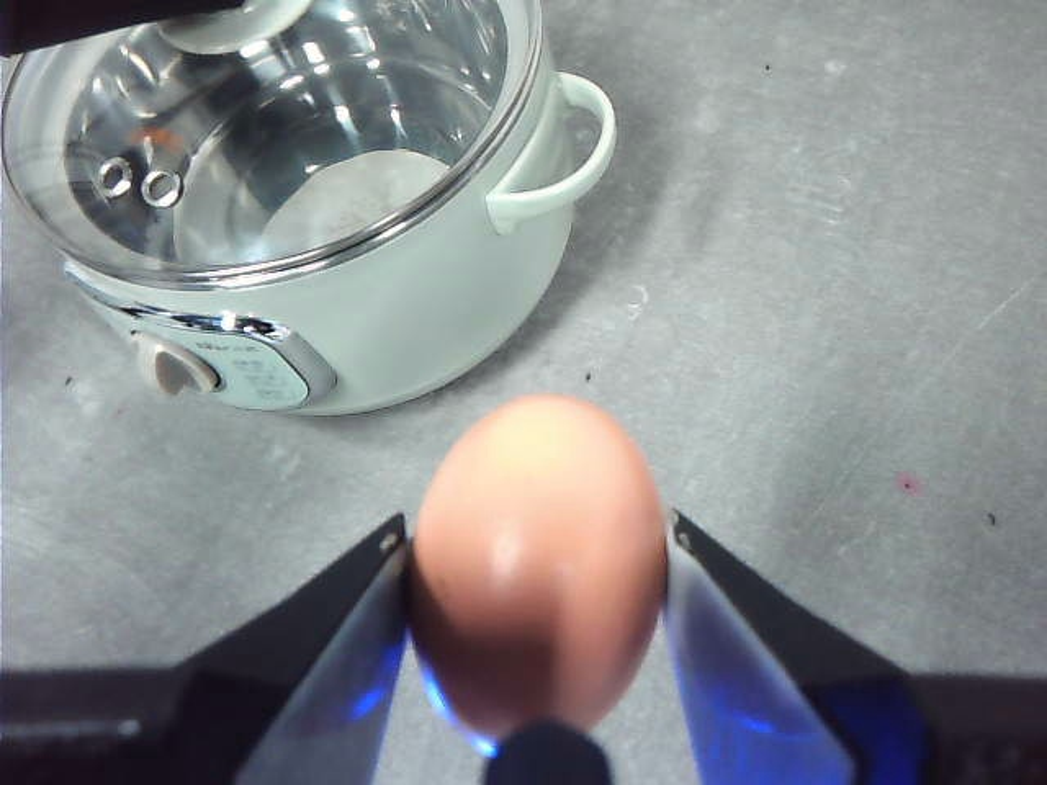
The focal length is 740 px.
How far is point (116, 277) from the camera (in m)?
0.283
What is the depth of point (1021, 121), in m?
0.421
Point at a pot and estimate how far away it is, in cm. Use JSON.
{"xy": [409, 311], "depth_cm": 30.9}
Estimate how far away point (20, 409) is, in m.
0.423
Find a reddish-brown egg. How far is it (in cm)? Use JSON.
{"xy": [540, 605], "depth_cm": 10.2}
